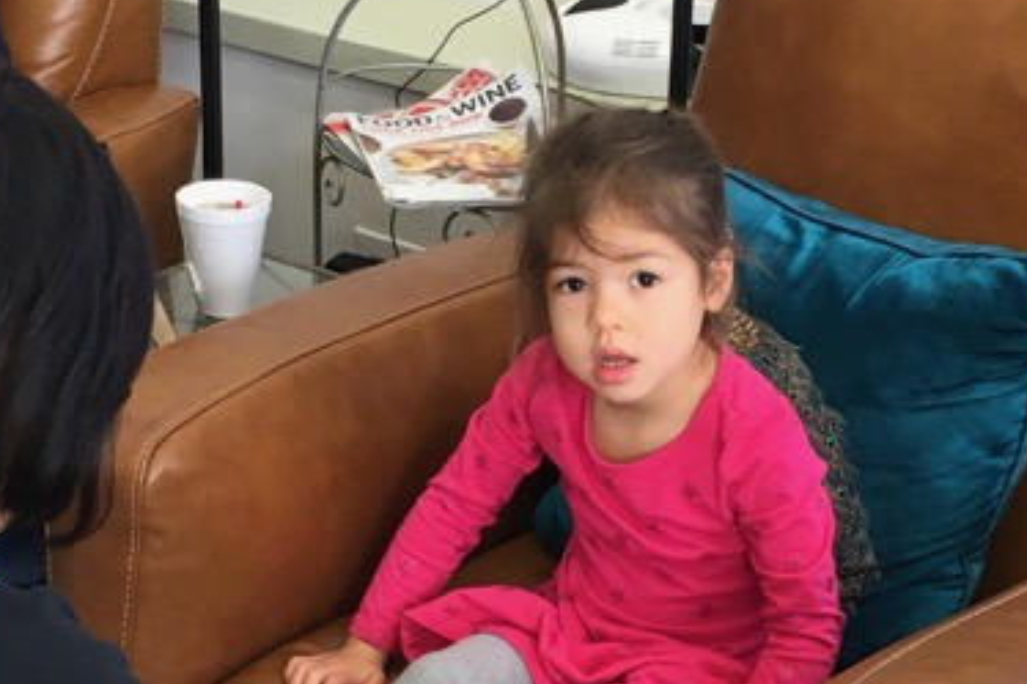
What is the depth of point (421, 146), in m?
2.137
